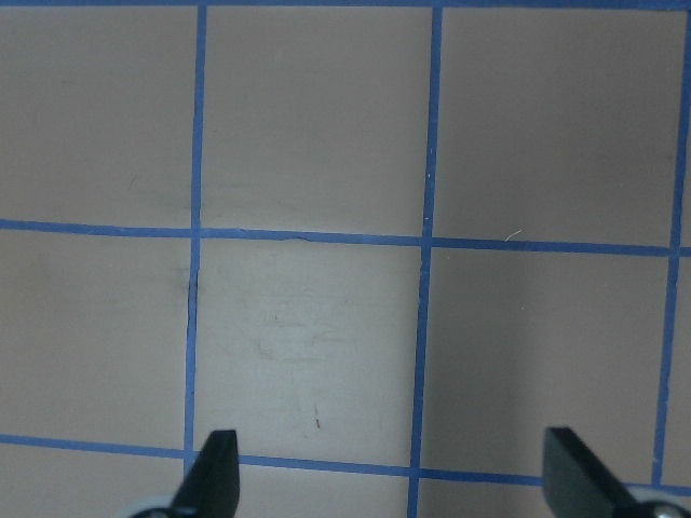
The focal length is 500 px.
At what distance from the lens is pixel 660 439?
0.50m

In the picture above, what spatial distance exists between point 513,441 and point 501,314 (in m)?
0.13

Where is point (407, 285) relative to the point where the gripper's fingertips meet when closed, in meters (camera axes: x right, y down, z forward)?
(0.047, -0.031, 0.350)

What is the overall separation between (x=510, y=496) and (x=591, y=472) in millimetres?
450

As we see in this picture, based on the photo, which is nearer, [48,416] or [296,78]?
[296,78]

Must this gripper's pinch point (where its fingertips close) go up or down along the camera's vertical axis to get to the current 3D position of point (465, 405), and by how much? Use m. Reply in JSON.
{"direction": "down", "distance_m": 0.092}

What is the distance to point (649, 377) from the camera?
495mm

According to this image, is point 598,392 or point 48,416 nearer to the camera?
point 598,392

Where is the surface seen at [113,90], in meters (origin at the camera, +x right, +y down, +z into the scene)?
(-0.250, -0.178, 0.527)

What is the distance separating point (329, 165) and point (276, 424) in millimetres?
277

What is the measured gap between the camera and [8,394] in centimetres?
54.9

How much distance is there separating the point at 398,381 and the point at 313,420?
99 millimetres

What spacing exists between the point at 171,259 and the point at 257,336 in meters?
0.12

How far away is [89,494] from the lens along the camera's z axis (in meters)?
0.55

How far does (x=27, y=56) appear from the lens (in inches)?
20.97

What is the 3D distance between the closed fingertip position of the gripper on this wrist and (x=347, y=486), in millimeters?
406

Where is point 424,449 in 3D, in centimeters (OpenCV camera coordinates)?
(7.7, 19.8, 51.6)

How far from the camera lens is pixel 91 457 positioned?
0.55m

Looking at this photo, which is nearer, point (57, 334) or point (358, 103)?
point (358, 103)

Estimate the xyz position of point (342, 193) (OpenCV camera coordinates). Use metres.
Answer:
(-0.008, -0.066, 0.512)

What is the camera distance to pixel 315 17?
1.665ft

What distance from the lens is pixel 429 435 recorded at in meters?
0.52

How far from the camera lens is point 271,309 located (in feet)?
1.72

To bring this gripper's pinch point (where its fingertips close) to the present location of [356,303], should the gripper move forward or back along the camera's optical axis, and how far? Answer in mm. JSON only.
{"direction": "forward", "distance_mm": 355}

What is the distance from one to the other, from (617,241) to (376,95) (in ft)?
0.92
